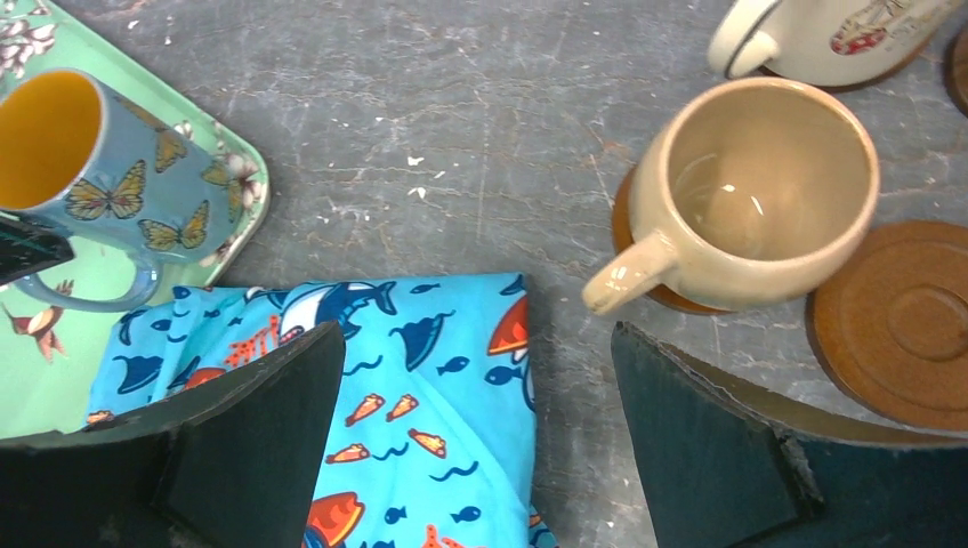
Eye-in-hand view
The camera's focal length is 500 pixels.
**Question:** If the image were cropped to keep only x >= width / 2, would the beige cup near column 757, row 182 be cut out?
(A) yes
(B) no
**Answer:** (B)

**Question:** Is the beige cup closer to the image's right edge than to its left edge?
(A) yes
(B) no
**Answer:** (A)

